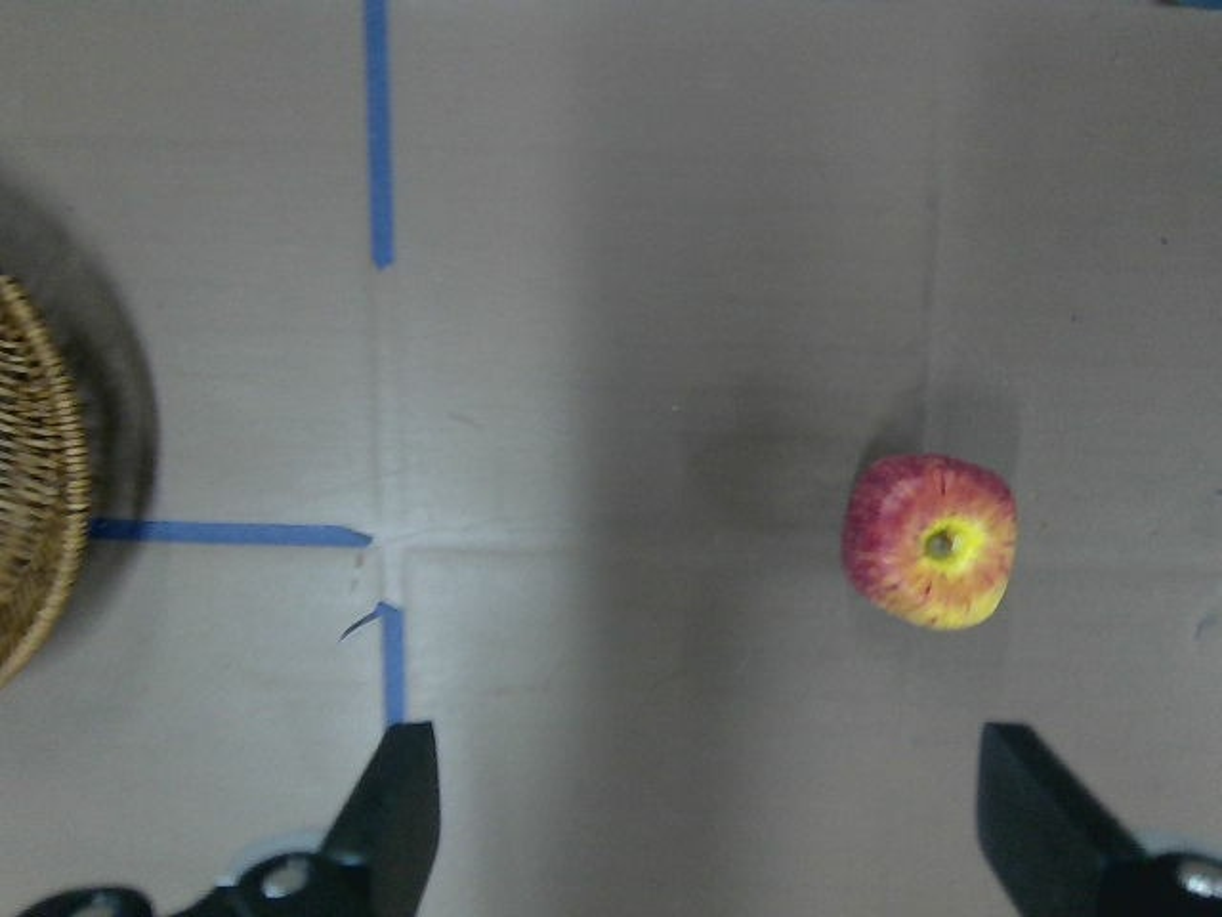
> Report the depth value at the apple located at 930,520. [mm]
approx. 341 millimeters
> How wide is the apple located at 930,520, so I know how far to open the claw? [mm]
approx. 64 millimeters
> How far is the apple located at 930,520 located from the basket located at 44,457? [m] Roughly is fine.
approx. 0.37 meters
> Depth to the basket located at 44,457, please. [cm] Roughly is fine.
approx. 39 centimeters
